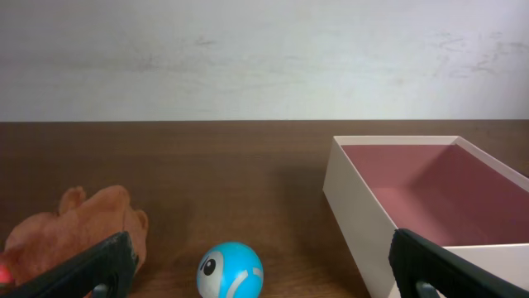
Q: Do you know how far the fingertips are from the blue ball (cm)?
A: 14.1
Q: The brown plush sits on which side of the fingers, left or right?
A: left
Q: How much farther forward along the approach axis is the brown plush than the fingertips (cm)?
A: 9.6
